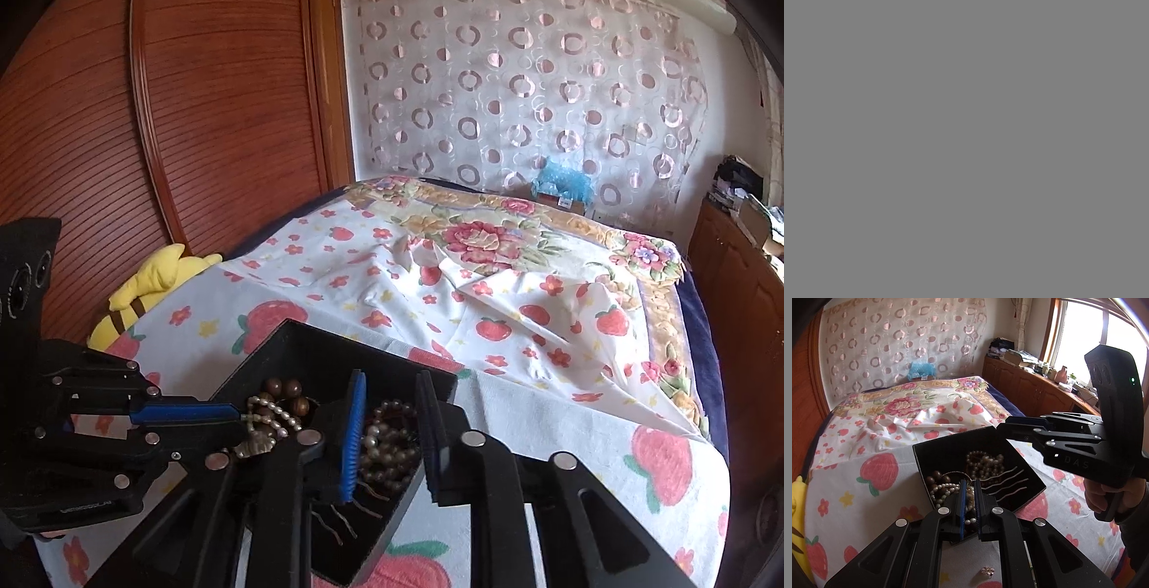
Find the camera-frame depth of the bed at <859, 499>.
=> roughly 149 millimetres
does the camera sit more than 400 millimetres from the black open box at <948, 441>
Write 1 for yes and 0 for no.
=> 0
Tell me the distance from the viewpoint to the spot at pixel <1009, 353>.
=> roughly 1398 millimetres
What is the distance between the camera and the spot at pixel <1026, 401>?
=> roughly 1419 millimetres
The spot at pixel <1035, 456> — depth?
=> roughly 266 millimetres
